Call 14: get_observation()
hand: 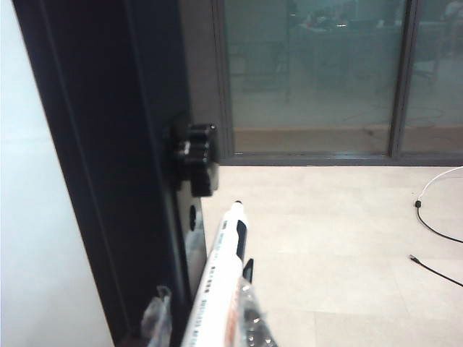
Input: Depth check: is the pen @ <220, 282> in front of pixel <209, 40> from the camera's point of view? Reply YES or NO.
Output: YES
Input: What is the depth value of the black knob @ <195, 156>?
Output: That's 0.3 ft.
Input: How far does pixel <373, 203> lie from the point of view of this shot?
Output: Roughly 5.6 ft from the viewpoint.
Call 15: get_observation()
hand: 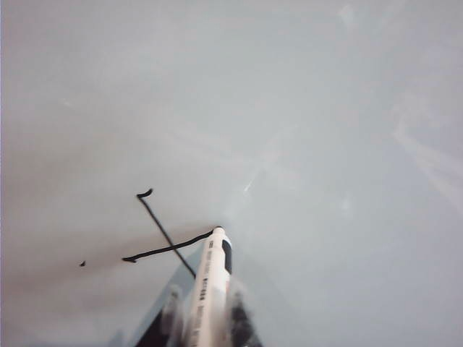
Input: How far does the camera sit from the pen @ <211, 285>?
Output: Its depth is about 0.4 ft.
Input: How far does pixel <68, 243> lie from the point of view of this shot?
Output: I'd estimate 0.7 ft.
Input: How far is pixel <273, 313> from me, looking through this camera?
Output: Somewhere near 0.7 ft.
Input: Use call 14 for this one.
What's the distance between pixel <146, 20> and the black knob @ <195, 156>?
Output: I'd say 0.1 ft.
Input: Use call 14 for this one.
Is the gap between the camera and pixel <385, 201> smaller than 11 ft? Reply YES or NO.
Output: YES
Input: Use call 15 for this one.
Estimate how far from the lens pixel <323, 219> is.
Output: Maybe 0.6 ft.
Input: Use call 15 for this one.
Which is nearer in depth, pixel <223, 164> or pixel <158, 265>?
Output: It's pixel <223, 164>.
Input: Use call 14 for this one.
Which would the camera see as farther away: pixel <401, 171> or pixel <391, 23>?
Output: Pixel <401, 171> sits farther back.
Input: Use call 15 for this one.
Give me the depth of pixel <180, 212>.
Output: Pixel <180, 212> sits about 0.6 ft away.
